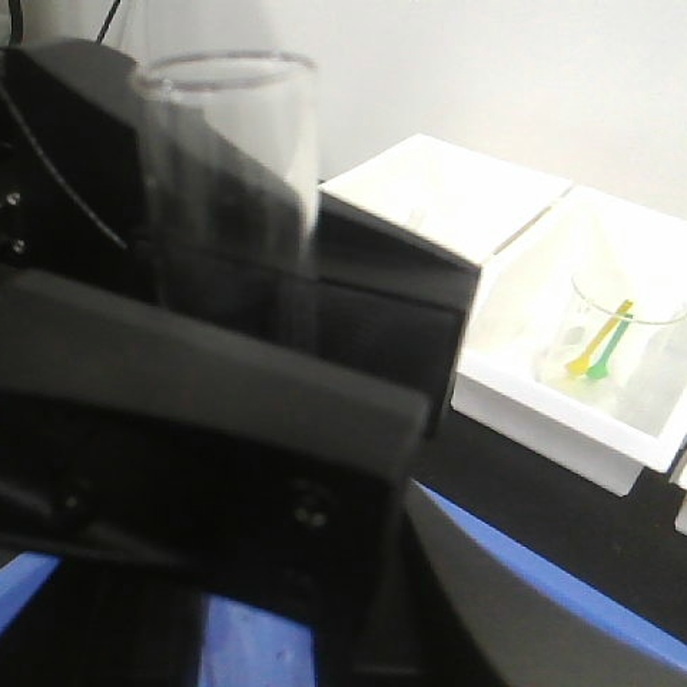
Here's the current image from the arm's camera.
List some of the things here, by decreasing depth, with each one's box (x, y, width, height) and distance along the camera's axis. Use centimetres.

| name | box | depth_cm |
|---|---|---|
| green plastic spoon | [585, 315, 48, 66] | 55.0 |
| yellow plastic spoon | [565, 299, 69, 79] | 55.0 |
| clear plastic cup | [133, 52, 186, 287] | 8.7 |

